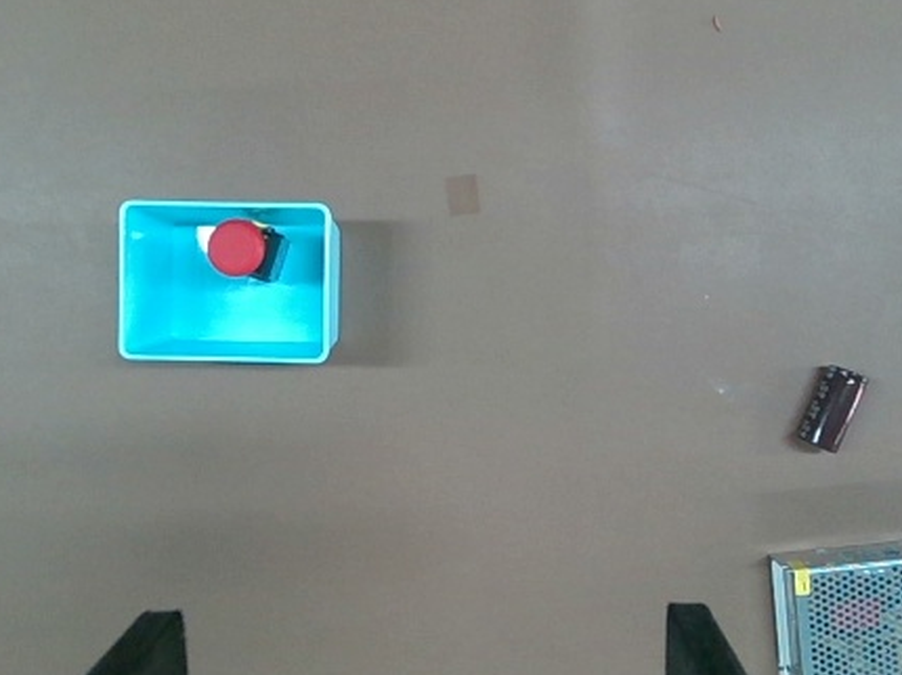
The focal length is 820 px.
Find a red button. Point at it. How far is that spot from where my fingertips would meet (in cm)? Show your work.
Where the fingertips would meet: at (431, 626), depth ≈ 16.4 cm
Red button: at (235, 248), depth ≈ 53.8 cm
Ahead = object depth - fingertip depth = 53.8 - 16.4 = 37.4 cm
Right of the fingertips ≈ -15.3 cm
Down from the fingertips ≈ -10.9 cm
Straight-line distance = √(ahead² + right² + down²) = √(37.4² + (-15.3)² + (-10.9)²) = 41.9 cm
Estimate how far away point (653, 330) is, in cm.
61.7
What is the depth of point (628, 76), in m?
0.612
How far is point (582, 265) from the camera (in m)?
0.616
